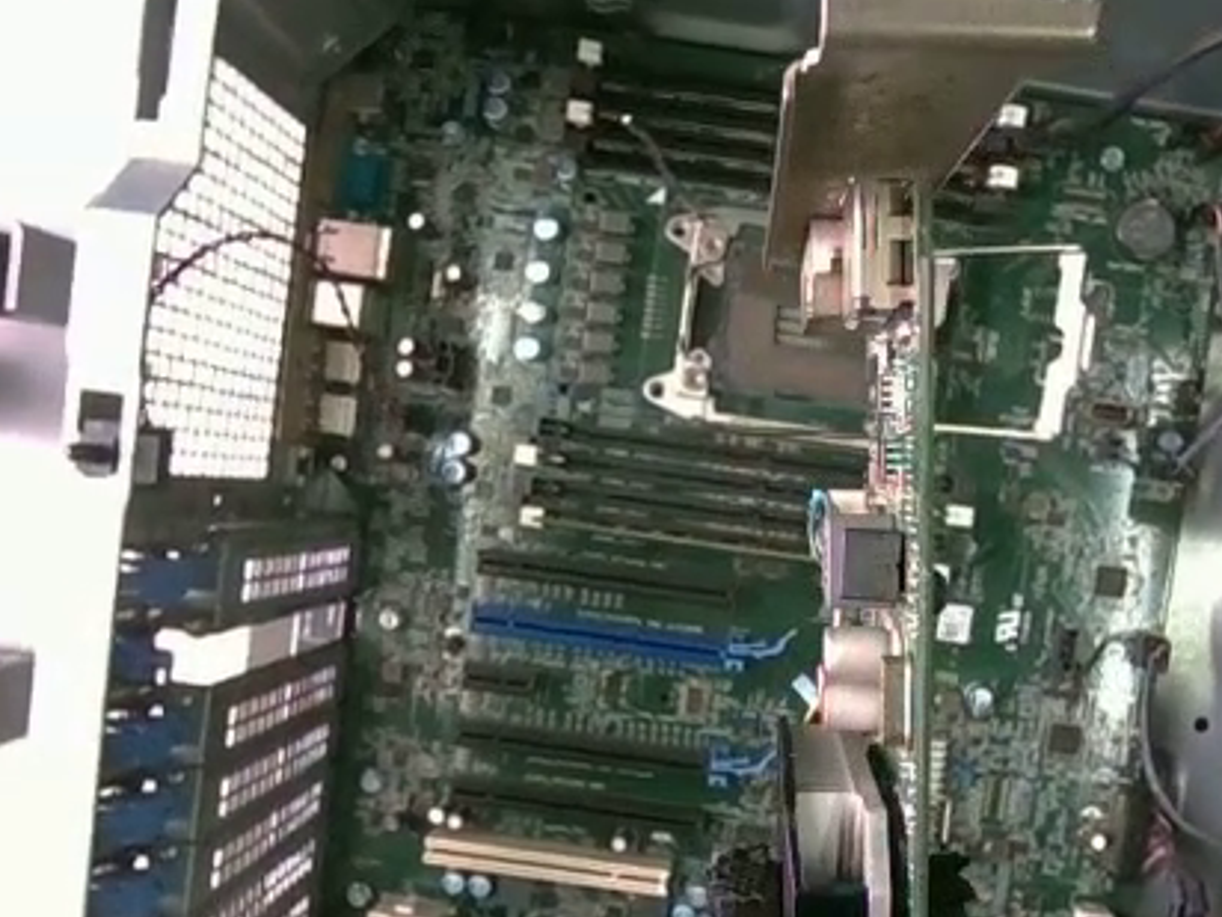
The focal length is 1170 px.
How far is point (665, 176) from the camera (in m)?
0.372
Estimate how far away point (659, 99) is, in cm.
40.0
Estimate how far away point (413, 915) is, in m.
0.397
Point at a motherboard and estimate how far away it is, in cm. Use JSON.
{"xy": [597, 425], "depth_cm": 40.7}
